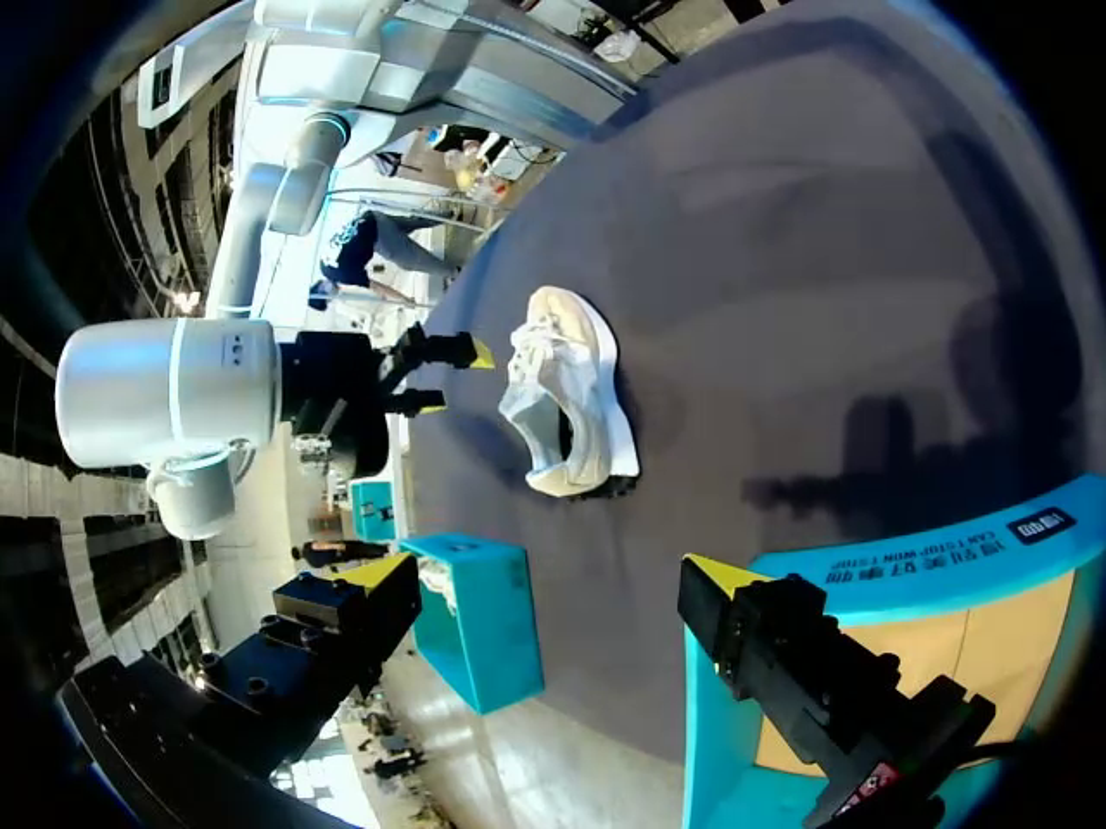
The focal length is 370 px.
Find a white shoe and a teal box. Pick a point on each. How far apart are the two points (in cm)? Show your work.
White shoe: pixel (565, 349), depth: about 40.7 cm
Teal box: pixel (481, 648), depth: about 50.8 cm
Offset in the image plane: about 46.9 cm
Depth offset = 50.8 - 40.7 = 10.1 cm
Straight-line distance = sqrt(offset in the image plane^2 + depth offset^2) = sqrt(46.9^2 + 10.1^2) = 48.0 cm
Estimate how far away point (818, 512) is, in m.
0.25
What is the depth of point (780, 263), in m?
0.27
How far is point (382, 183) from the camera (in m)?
2.73
